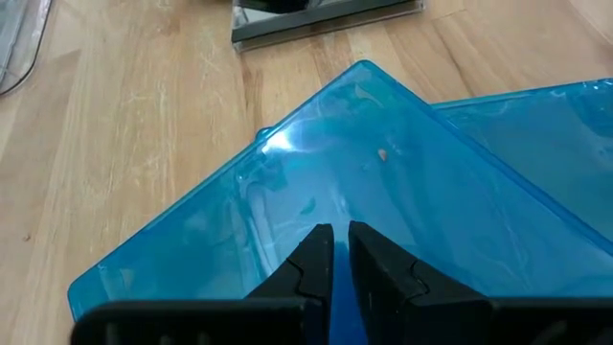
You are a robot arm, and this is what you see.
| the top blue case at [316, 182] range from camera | 5 in |
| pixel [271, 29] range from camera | 8 in |
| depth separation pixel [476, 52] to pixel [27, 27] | 5 in |
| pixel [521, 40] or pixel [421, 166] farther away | pixel [521, 40] |
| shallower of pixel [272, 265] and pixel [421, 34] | pixel [272, 265] |
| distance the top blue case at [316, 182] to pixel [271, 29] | 5 in |
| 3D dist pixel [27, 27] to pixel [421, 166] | 15 in |
